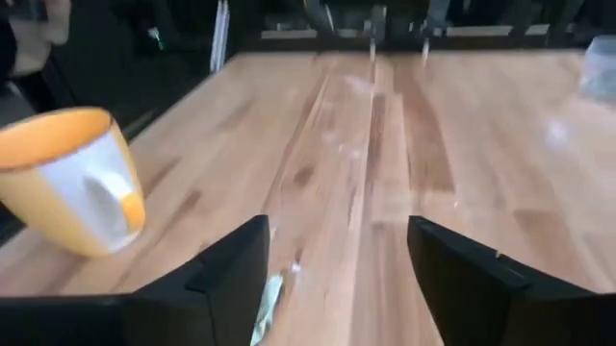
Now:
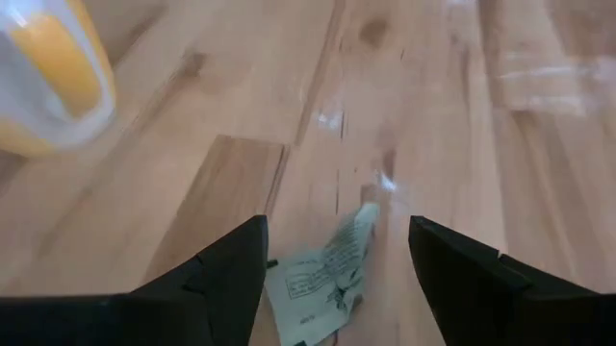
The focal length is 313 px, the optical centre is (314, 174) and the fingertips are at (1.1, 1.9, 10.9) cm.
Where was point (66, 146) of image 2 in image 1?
[112, 250]
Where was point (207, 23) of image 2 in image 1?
[203, 170]
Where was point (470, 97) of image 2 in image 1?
[351, 217]
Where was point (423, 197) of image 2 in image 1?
[313, 275]
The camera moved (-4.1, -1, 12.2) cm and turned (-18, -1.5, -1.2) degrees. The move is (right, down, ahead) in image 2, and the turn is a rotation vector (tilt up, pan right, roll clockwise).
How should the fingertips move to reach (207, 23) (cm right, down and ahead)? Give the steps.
Same point in image 1: (203, 170)
Lens distortion: small
Corrected for the turn = (203, 170) rotated by (18, 1.5, 1.2) degrees = (207, 66)
Disparity in y = 66 − 23 = 43 px
Pixels from centre = 66 − 174 = -108 px
Depth = (focal length × move down − pixels from centre × move ahead) / disparity = (313 × (-1) − (-108) × 12.2) / 43 = (-313 − (-1317.6)) / 43 = 1004.6 / 43 = 23.4 cm
Right of the camera = (x − centre x) × depth / focal length = (207 − 314) × 23.4 / 313 = -8.0 cm
Down from the camera = (y − centre y) × depth / focal length = (23 − 174) × 23.4 / 313 = -11.3 cm
From the fingertips = (right, down, depth) − fingertips = (-8.0, -11.3, 23.4) − (1.1, 1.9, 10.9) = (-9.1, -13.2, 12.5) cm
Between the fingers? no
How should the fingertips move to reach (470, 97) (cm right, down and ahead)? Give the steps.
Same point in image 1: (351, 217)
Lens distortion: small
Corrected for the turn = (351, 217) rotated by (18, 1.5, 1.2) degrees = (360, 119)
Disparity in x = 360 − 470 = -110 px
Pixels from centre = 360 − 314 = 46 px
Depth = (focal length × move right − pixels from centre × move ahead) / disparity = (313 × (-4.1) − 46 × 12.2) / (-110) = (-1283.3 − 561.2) / (-110) = -1844.5 / (-110) = 16.8 cm
Right of the camera = (x − centre x) × depth / focal length = (470 − 314) × 16.8 / 313 = 8.4 cm
Down from the camera = (y − centre y) × depth / focal length = (97 − 174) × 16.8 / 313 = -4.1 cm
From the fingertips = (right, down, depth) − fingertips = (8.4, -4.1, 16.8) − (1.1, 1.9, 10.9) = (7.3, -6.0, 5.9) cm
Between the fingers? no
